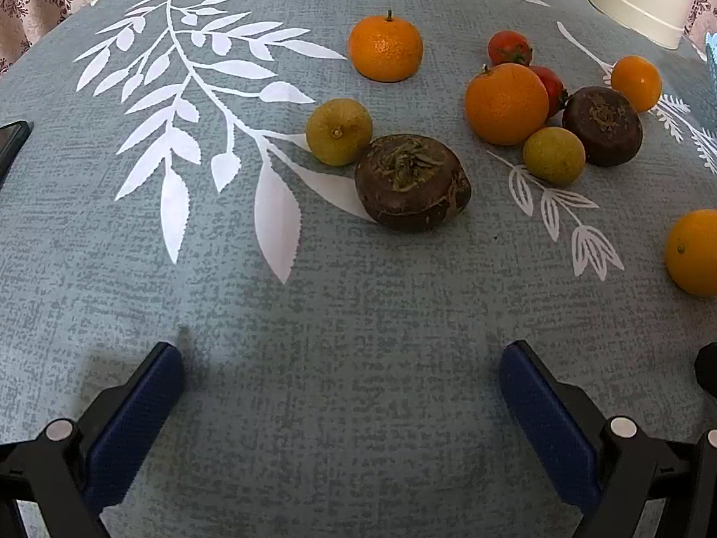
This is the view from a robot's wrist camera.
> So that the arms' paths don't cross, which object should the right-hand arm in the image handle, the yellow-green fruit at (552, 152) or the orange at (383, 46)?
the yellow-green fruit
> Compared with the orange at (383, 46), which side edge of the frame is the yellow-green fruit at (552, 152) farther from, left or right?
left
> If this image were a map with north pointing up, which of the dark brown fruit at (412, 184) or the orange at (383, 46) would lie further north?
the orange
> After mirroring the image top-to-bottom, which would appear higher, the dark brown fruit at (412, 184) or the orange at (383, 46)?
the dark brown fruit
